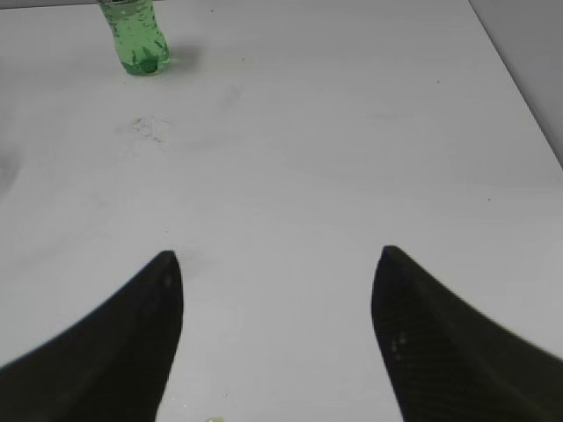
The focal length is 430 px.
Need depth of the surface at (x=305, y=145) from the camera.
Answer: About 17.9 in.
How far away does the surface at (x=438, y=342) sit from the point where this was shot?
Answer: About 3.3 in.
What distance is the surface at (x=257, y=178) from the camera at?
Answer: About 16.9 in.
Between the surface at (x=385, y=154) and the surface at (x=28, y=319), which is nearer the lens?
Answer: The surface at (x=28, y=319).
